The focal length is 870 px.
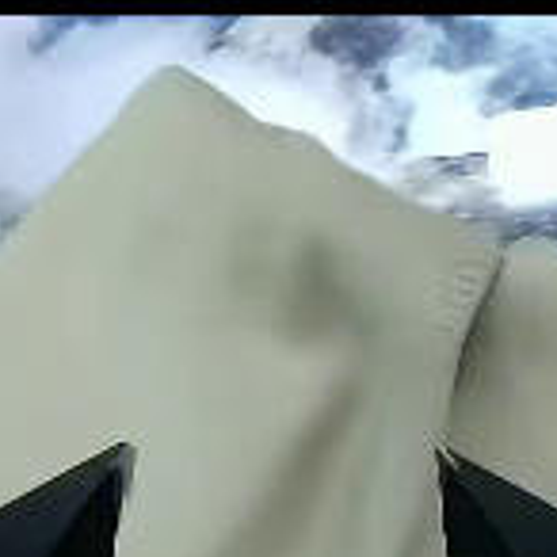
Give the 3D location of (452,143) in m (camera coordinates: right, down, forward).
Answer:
(0.089, -0.069, 0.460)

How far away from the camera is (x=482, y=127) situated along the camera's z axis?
0.458 meters

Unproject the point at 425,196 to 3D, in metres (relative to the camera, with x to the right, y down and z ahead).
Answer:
(0.075, -0.042, 0.458)

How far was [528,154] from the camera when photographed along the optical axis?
447mm

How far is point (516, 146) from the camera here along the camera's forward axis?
45.0 centimetres

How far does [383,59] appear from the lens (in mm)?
483

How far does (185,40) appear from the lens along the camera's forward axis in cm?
52.4

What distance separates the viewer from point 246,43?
0.513 metres

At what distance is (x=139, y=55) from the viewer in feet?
1.742

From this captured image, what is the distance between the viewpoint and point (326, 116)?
48.6 centimetres

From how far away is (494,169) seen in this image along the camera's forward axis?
45.0cm
